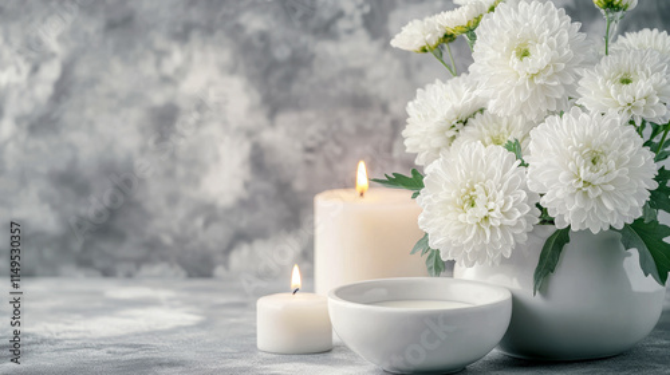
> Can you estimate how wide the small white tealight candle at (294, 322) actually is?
50 millimeters
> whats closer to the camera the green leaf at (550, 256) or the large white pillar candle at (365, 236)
The green leaf
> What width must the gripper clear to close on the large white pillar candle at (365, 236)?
75 millimeters
